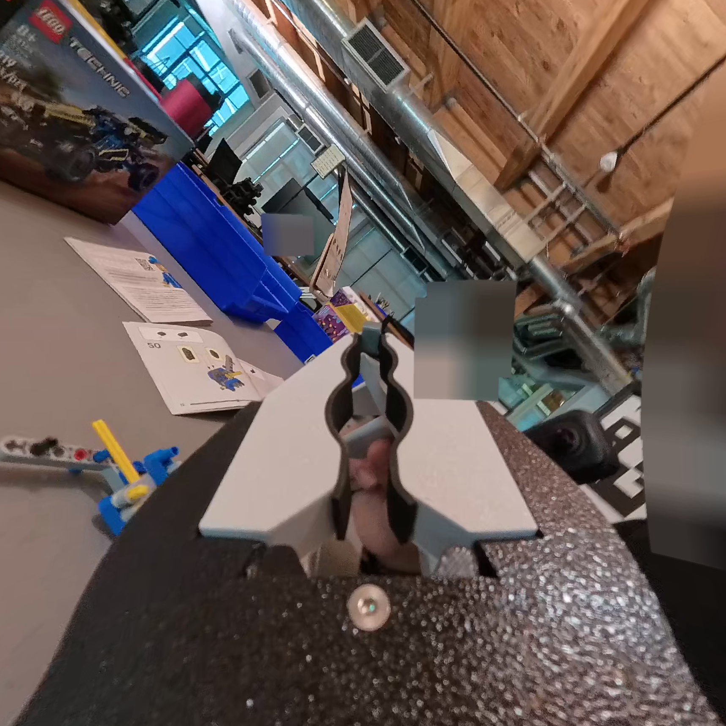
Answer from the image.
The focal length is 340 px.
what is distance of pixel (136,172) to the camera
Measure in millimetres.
394 millimetres, roughly.

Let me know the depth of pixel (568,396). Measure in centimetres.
Approximately 448.8 centimetres.

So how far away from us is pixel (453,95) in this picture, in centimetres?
Approximately 405.2 centimetres.

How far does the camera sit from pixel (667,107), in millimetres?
Close to 2385 millimetres.

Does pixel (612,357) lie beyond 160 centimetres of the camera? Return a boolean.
True

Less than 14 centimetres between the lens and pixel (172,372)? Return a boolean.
False

